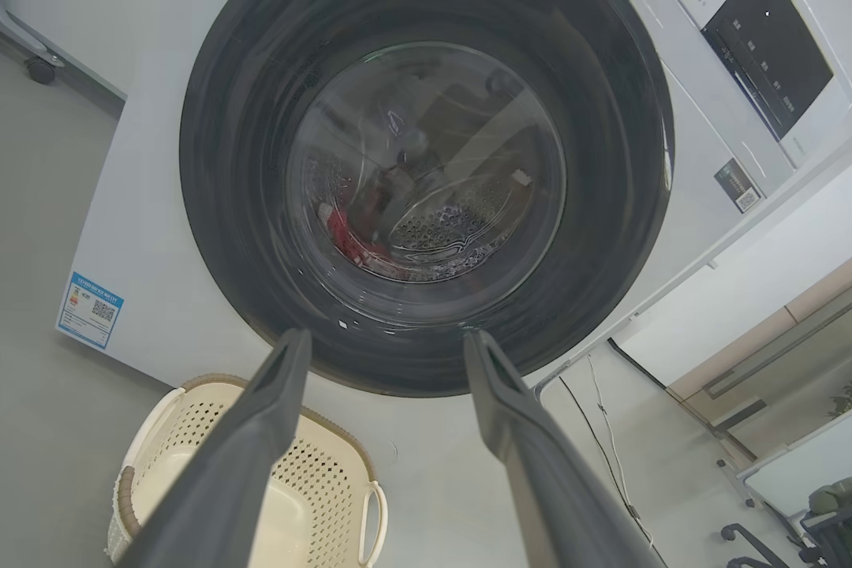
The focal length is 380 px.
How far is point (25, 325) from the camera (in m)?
0.490
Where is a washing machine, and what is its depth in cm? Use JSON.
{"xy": [409, 172], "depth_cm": 43.2}
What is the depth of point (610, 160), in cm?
34.9
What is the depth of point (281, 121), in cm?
35.6
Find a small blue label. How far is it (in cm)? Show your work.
Position in the image: (90, 310)
Endpoints: (65, 301), (115, 321)
Size in the image = sqrt((115 - 65)**2 + (321 - 301)**2) = 54 px
Physical size ~ 6.5 cm
Depth = focal length * physical size / size in the image = 380 * 6.5 / 54 = 45.7 cm
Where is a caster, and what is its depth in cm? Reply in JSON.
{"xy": [41, 69], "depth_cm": 83.5}
